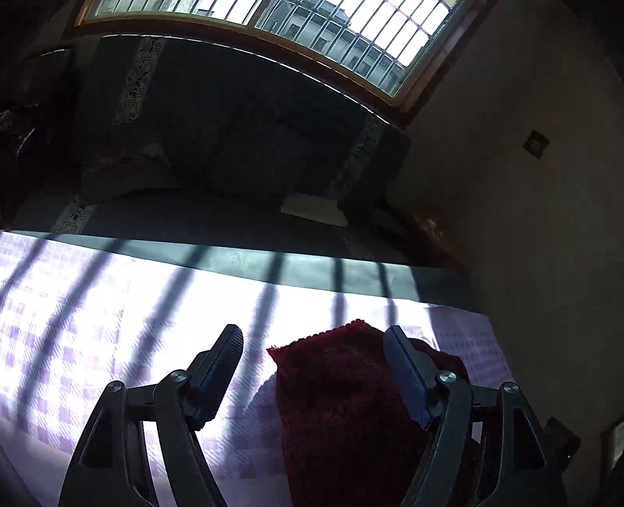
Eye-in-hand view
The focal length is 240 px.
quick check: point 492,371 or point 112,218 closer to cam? point 492,371
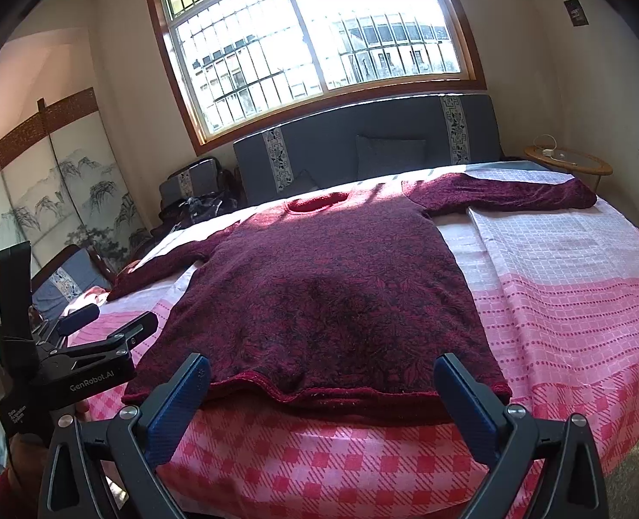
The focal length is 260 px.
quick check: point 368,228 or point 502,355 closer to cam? point 502,355
